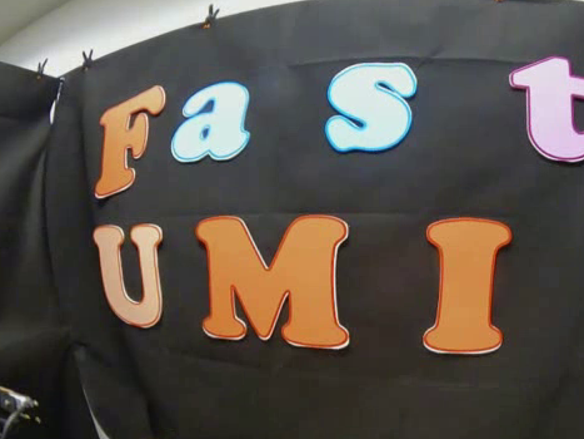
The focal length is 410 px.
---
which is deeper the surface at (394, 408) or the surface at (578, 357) The surface at (394, 408).
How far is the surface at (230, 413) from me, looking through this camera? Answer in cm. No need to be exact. About 89 centimeters.
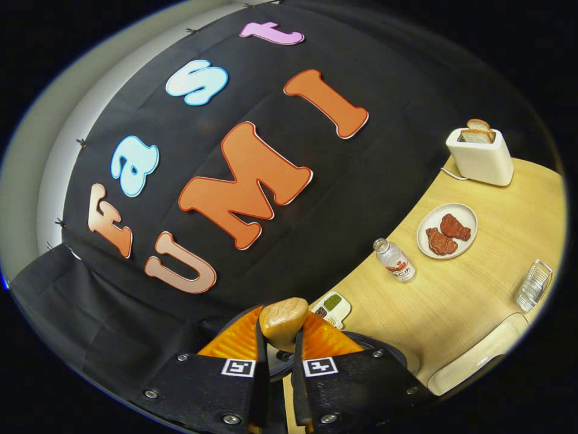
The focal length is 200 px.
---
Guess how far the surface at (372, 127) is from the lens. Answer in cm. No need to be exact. About 54 centimeters.
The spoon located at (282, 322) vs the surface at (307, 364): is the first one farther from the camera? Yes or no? Yes.
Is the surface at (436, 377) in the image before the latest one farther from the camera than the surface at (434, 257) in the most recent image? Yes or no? Yes.
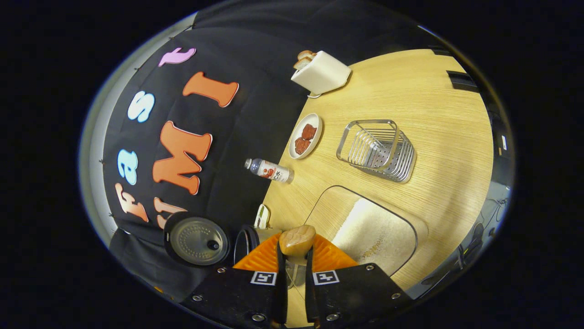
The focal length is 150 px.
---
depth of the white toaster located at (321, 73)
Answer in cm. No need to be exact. About 38 centimeters.
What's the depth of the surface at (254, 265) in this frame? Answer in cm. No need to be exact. About 8 centimeters.
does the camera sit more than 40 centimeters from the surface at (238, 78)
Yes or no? Yes.
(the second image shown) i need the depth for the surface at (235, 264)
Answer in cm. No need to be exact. About 66 centimeters.
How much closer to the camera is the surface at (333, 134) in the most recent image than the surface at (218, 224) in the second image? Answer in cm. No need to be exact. 17 centimeters.
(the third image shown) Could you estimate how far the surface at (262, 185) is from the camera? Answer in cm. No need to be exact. About 81 centimeters.
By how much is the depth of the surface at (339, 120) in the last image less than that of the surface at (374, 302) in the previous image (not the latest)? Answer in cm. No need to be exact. 8 centimeters.
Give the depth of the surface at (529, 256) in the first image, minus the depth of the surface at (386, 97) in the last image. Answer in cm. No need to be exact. 40 centimeters.
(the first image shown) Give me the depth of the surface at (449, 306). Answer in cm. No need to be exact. About 71 centimeters.
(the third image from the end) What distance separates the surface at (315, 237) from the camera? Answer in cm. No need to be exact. About 82 centimeters.
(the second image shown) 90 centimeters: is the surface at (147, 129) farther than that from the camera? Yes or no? No.
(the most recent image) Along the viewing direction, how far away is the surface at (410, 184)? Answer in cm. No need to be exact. About 18 centimeters.
